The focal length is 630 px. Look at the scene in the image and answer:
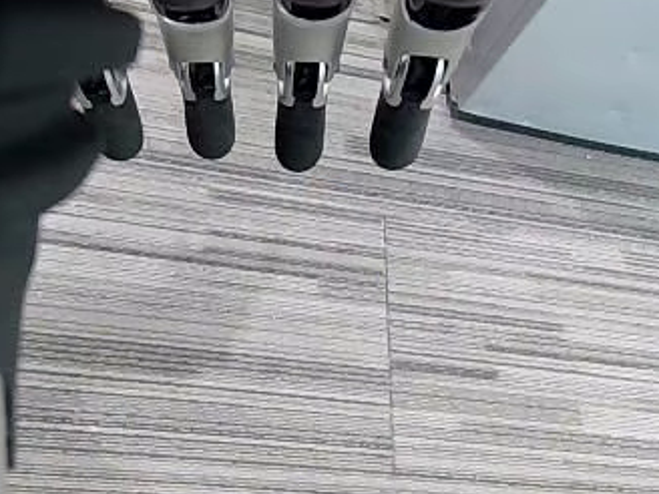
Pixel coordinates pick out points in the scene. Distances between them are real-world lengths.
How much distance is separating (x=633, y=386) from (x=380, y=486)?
35.4 centimetres

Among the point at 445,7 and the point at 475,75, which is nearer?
the point at 445,7

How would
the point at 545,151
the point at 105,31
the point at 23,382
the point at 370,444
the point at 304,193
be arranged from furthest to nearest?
the point at 545,151, the point at 304,193, the point at 370,444, the point at 23,382, the point at 105,31

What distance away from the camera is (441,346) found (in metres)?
0.722

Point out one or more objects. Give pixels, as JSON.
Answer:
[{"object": "striped grey carpet floor", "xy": [483, 454]}]

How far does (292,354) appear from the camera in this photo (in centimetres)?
65.6

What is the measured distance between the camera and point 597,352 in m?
0.792

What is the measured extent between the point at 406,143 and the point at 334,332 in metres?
0.512

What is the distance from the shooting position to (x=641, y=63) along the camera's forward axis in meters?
0.803

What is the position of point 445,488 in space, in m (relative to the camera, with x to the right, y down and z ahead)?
(0.117, 0.249, 0.647)

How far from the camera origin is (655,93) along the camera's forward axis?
0.847 meters

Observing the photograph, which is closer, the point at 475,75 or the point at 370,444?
the point at 370,444

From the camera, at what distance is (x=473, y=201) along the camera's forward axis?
2.724 feet

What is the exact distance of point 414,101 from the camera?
0.170 m

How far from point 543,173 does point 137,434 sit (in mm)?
626

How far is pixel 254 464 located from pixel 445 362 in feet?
0.816

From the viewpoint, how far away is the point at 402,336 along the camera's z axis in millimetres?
711

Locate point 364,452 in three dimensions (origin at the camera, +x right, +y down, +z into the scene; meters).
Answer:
(0.035, 0.210, 0.635)
